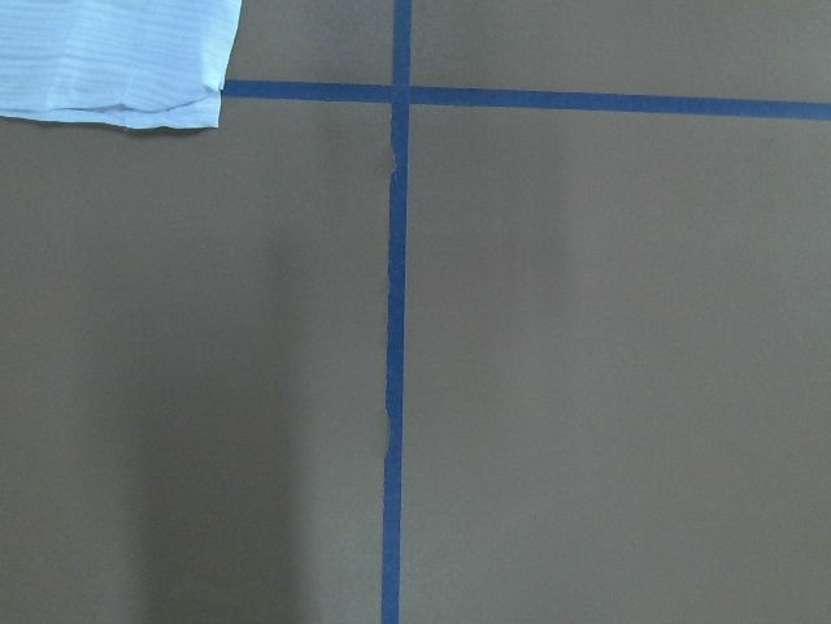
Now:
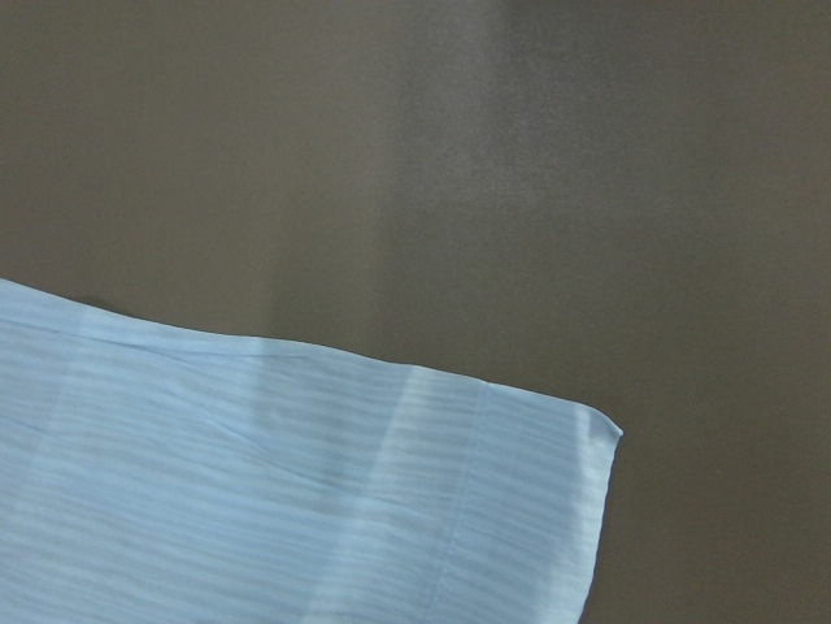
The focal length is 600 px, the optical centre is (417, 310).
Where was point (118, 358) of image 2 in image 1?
out of view
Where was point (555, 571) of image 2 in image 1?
[214, 22]
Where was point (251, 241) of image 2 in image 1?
out of view
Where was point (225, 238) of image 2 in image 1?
out of view
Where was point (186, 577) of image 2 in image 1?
out of view
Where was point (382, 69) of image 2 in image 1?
out of view
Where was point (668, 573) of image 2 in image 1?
[284, 22]
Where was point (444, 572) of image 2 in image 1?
[148, 30]
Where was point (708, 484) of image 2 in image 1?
out of view
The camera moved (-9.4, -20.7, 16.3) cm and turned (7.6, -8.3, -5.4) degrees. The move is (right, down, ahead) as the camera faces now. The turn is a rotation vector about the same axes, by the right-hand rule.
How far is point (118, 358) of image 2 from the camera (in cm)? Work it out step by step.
In image 1: out of view, so can't triangulate
Estimated depth ≈ 22.3 cm
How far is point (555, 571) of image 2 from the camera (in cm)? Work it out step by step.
In image 1: (214, 22)
Lens distortion: small
Without the rotation = (214, 22) rotated by (-7.6, 8.3, 5.4) degrees = (337, 110)
Disparity in y = 110 - 571 = -461 px
Pixels from centre = 110 - 310 = -200 px
Depth = (focal length * move down - pixels from centre * move ahead) / disparity = (600 * (-20.7) - (-200) * 16.3) / (-461) = (-12420 - (-3260)) / (-461) = -9160 / (-461) = 19.9 cm
